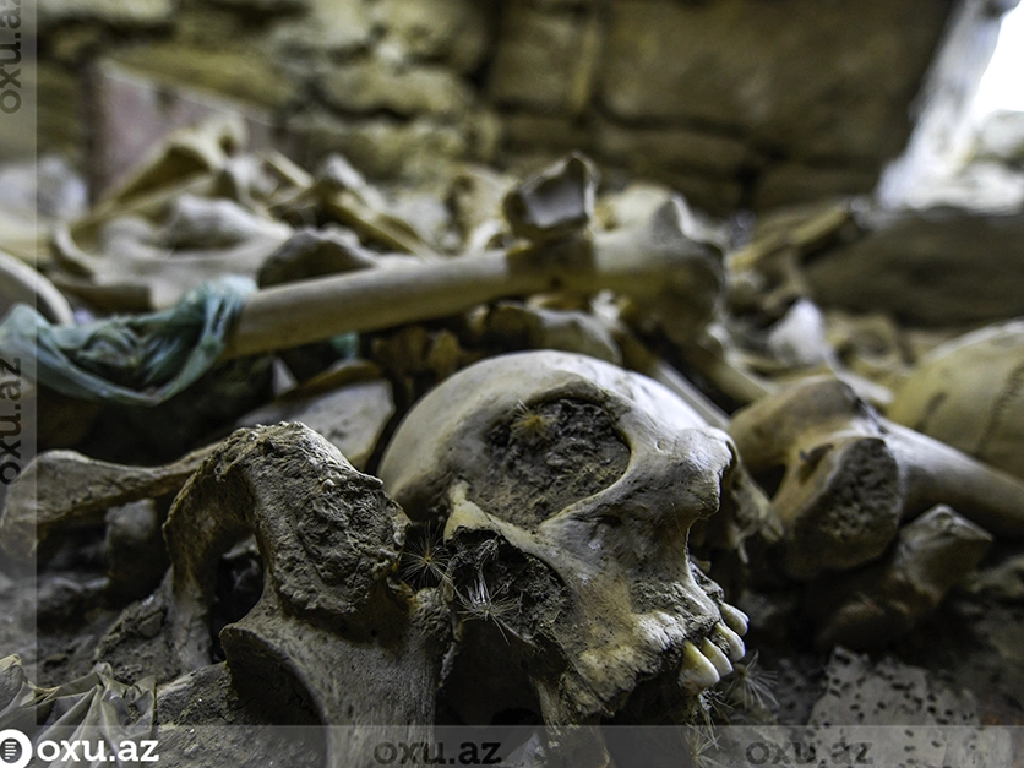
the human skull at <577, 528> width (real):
12.9cm
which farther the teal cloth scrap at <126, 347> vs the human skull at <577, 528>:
the teal cloth scrap
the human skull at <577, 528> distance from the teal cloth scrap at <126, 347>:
22.2cm
